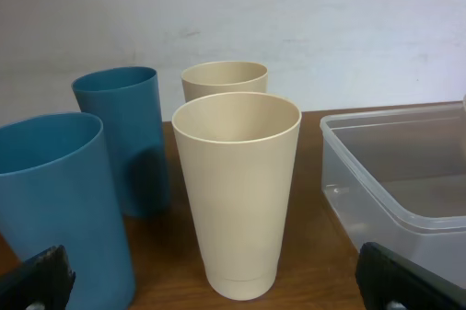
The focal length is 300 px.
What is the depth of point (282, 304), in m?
0.263
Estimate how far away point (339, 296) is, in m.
0.265
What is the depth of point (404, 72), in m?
0.595
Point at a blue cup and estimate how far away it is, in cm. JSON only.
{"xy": [117, 92], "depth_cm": 28.2}
